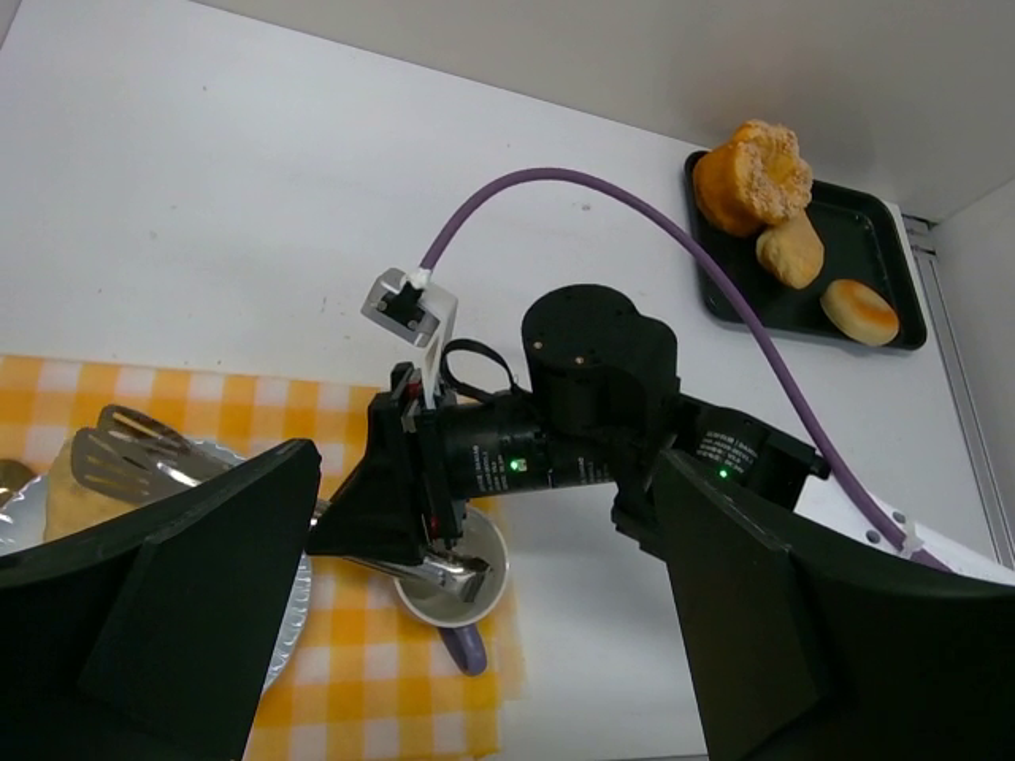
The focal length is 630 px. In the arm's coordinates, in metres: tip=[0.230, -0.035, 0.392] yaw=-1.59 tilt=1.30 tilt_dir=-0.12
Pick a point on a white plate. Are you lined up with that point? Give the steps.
White plate: pixel (22, 516)
Spot straight below the gripper: (336, 588)
Error right in the image ≈ -0.209 m
Error up in the image ≈ 0.034 m
Image right, in the arm's axes = (cos(yaw), sin(yaw)) = (cos(-1.59), sin(-1.59)) = (-0.019, -1.000)
Image up, in the arm's axes = (-sin(yaw), cos(yaw)) = (1.000, -0.019)
Move = error right × image right + error up × image up = -0.209 × (-0.019, -1.000) + 0.034 × (1.000, -0.019) = (0.038, 0.208) m
New position = tip + move = (0.230, -0.035) + (0.038, 0.208) = (0.268, 0.173) m
Distance to move = √(0.038² + 0.208²) = 0.211 m
Lined up (within 0.02 m)? 0.211 ≥ 0.02, so no
